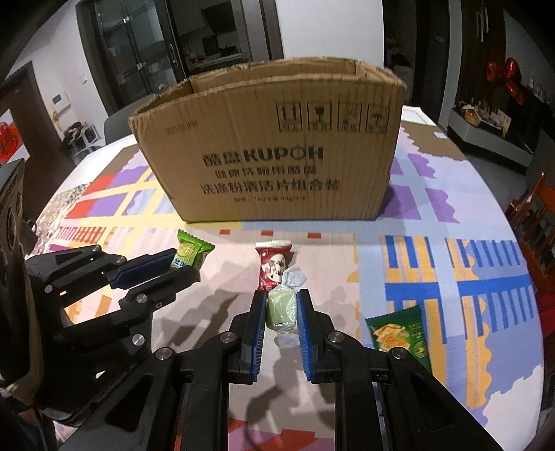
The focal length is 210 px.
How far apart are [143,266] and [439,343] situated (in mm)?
249

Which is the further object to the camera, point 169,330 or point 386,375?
point 169,330

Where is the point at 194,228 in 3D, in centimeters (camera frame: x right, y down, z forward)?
(-10.8, -1.4, 25.2)

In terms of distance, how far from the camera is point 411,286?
174 mm

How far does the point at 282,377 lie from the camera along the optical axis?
0.14m

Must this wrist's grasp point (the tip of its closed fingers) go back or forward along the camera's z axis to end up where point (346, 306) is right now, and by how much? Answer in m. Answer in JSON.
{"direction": "forward", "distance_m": 0.045}

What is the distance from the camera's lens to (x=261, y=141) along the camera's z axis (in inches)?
6.07

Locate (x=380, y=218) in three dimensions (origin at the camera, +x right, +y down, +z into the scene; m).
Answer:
(0.114, -0.023, 0.225)

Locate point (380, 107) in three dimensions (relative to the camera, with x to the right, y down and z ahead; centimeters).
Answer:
(7.0, -9.3, 11.8)

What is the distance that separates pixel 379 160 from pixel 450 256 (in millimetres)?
138

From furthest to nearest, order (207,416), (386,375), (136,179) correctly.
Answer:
(136,179) > (386,375) > (207,416)

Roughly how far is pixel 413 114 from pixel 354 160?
0.47 m

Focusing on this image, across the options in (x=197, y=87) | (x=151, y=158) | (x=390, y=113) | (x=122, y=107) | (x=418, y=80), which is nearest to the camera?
(x=390, y=113)

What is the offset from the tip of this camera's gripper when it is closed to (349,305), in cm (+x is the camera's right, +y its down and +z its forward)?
(5.9, 2.1, 4.6)

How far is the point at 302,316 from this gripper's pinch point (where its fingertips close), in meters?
0.04

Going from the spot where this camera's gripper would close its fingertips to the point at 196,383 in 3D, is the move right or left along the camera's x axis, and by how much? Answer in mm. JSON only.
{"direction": "left", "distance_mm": 27}

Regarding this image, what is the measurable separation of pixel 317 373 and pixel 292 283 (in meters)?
0.07

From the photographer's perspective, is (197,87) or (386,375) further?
(197,87)

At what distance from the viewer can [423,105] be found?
2.10 m

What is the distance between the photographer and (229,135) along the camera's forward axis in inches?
5.97

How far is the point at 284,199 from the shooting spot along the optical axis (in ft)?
0.68

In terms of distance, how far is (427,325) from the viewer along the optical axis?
5.85 inches

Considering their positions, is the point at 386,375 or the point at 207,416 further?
the point at 386,375

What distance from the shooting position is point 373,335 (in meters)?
0.15

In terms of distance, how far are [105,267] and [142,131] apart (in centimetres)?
12.1

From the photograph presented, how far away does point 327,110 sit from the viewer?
0.13 metres

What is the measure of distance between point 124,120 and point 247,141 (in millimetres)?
957
